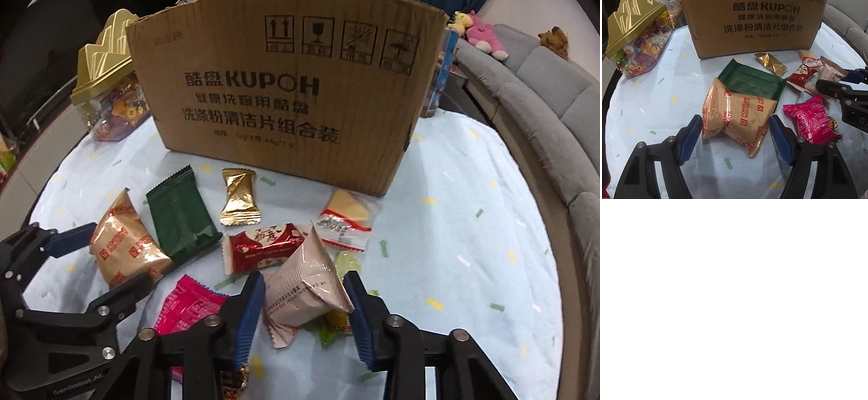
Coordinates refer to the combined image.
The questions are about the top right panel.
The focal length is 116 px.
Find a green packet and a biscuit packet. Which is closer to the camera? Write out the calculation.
Green packet: pixel (756, 81), depth ≈ 15.2 cm
Biscuit packet: pixel (737, 118), depth ≈ 9.7 cm
Comparison: 9.7 < 15.2
Closer: biscuit packet
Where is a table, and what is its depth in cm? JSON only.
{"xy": [652, 99], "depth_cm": 15.6}
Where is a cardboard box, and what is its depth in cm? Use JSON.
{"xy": [752, 13], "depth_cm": 13.8}
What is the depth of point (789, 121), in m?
0.126
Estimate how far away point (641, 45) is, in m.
0.162
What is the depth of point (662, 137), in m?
0.121
